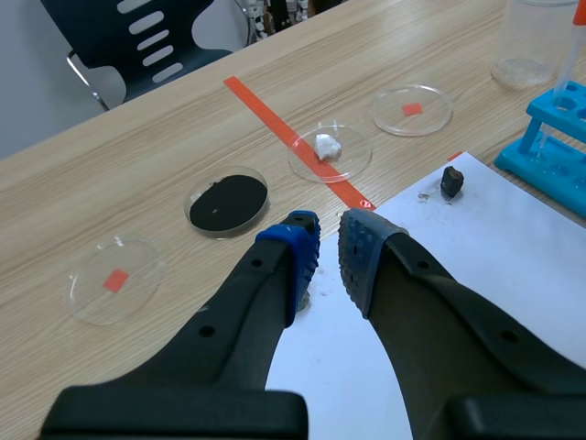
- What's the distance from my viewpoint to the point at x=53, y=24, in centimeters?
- It's roughly 87.1 cm from the lens.
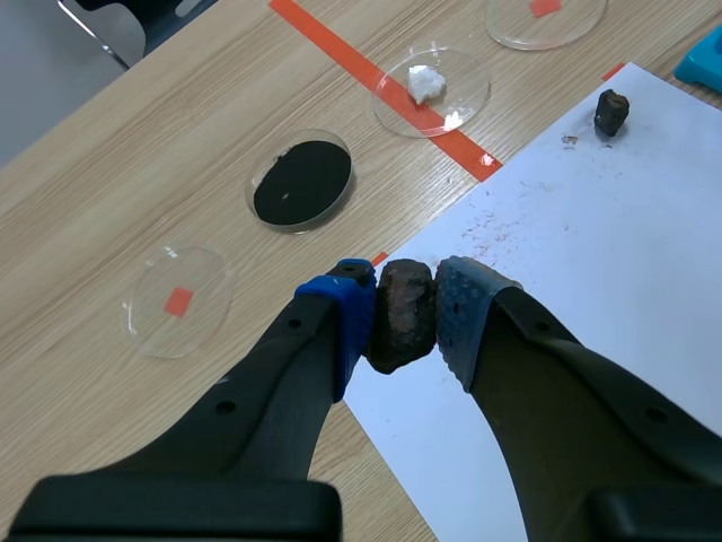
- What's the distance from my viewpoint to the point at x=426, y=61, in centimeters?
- It's roughly 35.2 cm from the lens.
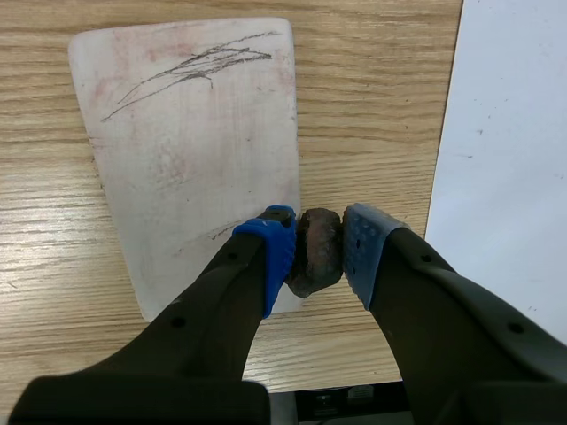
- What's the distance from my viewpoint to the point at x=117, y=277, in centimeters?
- It's roughly 13.6 cm from the lens.
